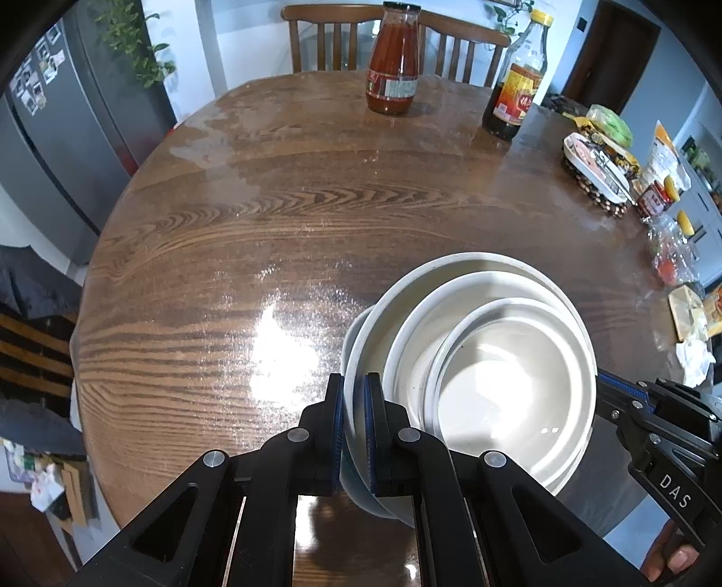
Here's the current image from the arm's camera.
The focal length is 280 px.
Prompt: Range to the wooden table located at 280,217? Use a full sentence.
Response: From where the picture was taken, the wooden table located at 280,217 is about 9.8 in away.

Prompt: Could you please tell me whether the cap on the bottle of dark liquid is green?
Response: No, the cap is yellow.

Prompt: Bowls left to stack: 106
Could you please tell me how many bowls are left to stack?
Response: There are 106 bowls left to stack.

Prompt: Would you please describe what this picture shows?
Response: A black gripper is at a stack of pale nested bowls on a round wooden table, with a jar, a bottle and assorted food items near the far edges and chairs around it.

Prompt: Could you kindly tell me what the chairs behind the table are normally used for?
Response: They are normally used for sitting on.

